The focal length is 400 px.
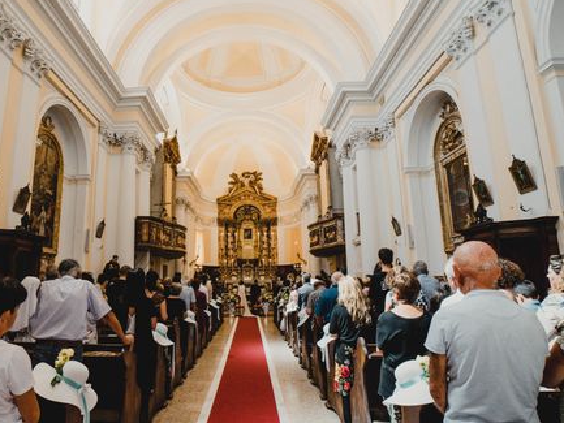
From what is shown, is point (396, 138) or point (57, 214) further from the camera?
point (396, 138)

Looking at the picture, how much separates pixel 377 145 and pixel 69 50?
24.7ft

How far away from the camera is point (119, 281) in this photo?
4450 millimetres

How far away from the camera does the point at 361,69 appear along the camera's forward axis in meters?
11.1

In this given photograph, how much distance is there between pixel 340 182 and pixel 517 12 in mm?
9034

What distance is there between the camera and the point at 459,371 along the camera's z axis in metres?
1.71

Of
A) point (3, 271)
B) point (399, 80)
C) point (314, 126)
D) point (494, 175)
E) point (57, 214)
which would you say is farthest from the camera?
point (314, 126)

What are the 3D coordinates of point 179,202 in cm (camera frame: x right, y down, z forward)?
(-504, -44, 1873)

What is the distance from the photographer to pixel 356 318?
389 cm

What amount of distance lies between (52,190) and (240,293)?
36.3 ft

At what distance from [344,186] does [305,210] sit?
28.3 feet

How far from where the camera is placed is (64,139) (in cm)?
826

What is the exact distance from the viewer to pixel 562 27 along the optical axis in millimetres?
5056

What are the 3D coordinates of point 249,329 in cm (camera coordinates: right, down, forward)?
(-102, 356, 1182)

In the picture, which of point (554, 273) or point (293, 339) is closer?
point (554, 273)

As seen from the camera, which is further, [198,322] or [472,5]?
[198,322]

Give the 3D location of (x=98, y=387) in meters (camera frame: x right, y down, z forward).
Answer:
(-1.56, 1.49, 3.17)

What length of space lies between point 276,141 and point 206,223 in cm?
635

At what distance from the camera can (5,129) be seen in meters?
5.55

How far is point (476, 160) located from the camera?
6.46 metres

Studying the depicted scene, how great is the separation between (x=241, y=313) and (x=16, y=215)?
12.0 metres

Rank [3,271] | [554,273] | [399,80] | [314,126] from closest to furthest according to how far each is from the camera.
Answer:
[554,273]
[3,271]
[399,80]
[314,126]

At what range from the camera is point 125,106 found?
34.1ft
